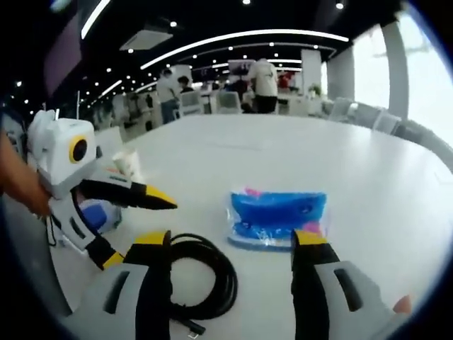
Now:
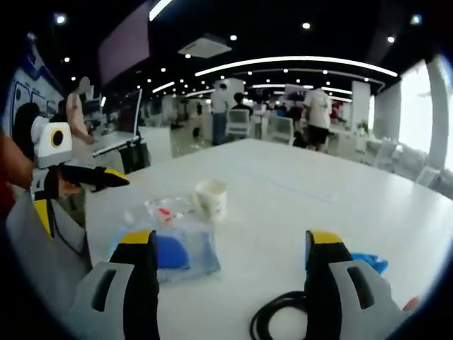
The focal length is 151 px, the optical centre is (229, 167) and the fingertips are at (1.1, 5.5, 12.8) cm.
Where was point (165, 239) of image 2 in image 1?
[94, 208]
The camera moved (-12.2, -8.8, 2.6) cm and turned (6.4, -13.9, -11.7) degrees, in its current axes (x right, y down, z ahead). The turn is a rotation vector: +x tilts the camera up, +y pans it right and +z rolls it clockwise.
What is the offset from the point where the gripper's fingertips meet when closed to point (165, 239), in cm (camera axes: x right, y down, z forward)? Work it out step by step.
Same point in image 1: (94, 208)
Lens distortion: too large to triangulate
Depth by eye ≈ 25.2 cm
Right of the camera ≈ -12.5 cm
Down from the camera ≈ 14.1 cm
From the fingertips = (right, down, depth) - fingertips = (-12.5, 14.1, 25.2) - (1.1, 5.5, 12.8) = (-13.6, 8.6, 12.4) cm
Is that point where the fingertips would close? no
